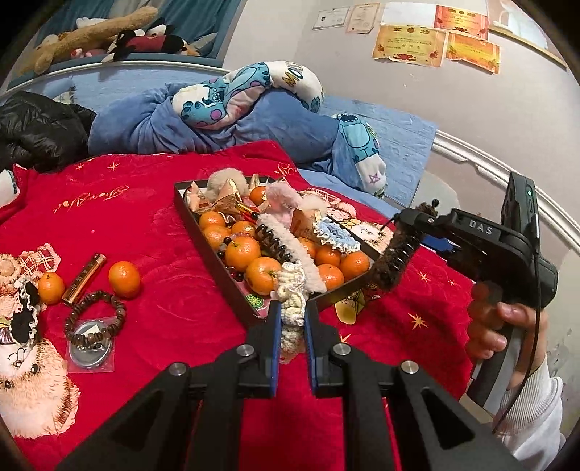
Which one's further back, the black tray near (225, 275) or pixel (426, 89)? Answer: pixel (426, 89)
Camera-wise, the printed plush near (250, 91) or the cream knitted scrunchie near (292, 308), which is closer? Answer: cream knitted scrunchie
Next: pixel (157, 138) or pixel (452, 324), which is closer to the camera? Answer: pixel (452, 324)
